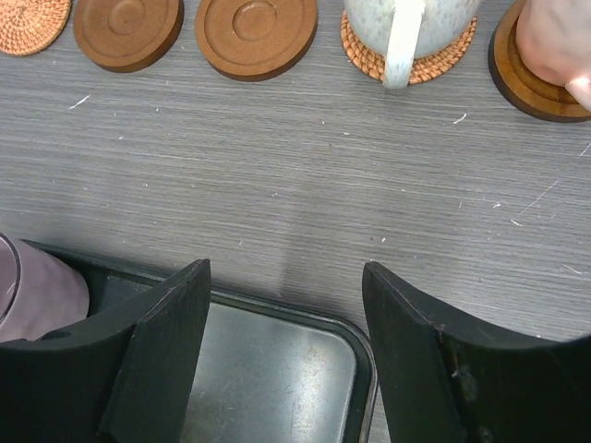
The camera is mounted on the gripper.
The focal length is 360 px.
Sideways, where's the purple cup compared to the fingertips? 6.6 inches to the left or so.
What's the along-axis gap between the gripper tips and the woven brown coaster located at (428, 68)? Estimated 7.7 inches.
Determine the left-right offset of the woven brown coaster located at (428, 68) from the fingertips. Close to 4.4 inches to the right.
Robot, how far forward along the approach axis is the purple cup from your fingertips? 1.6 inches in the pointing direction.
